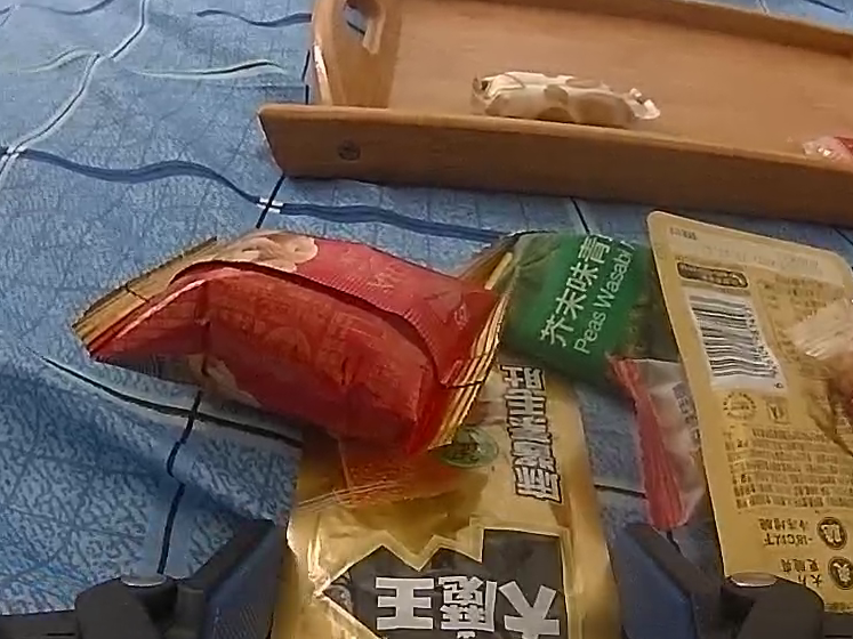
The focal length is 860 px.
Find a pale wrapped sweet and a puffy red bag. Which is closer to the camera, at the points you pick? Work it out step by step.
Pale wrapped sweet: at (561, 97), depth: about 32.8 cm
Puffy red bag: at (298, 347), depth: about 17.2 cm
Comparison: 17.2 < 32.8
Closer to the camera: puffy red bag
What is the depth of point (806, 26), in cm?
49.7
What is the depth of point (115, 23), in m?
0.416
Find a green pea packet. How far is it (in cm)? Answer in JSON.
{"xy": [573, 300], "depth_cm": 21.4}
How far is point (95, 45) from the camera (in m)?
0.387
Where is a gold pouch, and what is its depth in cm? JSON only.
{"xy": [447, 609], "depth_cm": 14.8}
